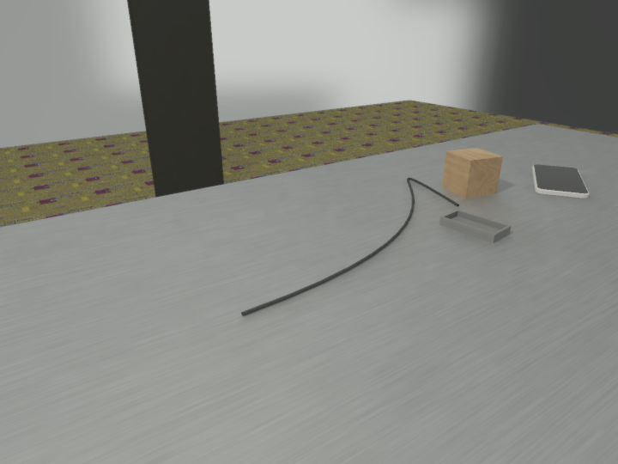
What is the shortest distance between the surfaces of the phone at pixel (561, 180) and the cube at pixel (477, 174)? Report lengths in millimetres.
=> 62
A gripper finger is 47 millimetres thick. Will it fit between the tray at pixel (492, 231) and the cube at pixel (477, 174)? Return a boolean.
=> True
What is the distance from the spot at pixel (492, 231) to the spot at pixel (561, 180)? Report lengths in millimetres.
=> 263
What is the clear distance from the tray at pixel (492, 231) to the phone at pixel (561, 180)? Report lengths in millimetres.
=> 176
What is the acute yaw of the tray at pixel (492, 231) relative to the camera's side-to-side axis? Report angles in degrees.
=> 49
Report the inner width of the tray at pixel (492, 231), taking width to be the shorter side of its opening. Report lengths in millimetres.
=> 33
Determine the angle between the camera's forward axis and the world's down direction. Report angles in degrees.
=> 66
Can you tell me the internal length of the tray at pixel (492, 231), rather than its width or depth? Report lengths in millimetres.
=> 69
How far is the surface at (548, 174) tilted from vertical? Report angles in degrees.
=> 90
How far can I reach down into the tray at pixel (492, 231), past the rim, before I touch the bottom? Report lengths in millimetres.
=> 8
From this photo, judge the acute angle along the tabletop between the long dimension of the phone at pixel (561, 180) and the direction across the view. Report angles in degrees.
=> 68
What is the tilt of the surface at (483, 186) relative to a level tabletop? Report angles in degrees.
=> 90
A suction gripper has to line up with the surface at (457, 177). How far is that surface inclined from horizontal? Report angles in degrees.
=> 90
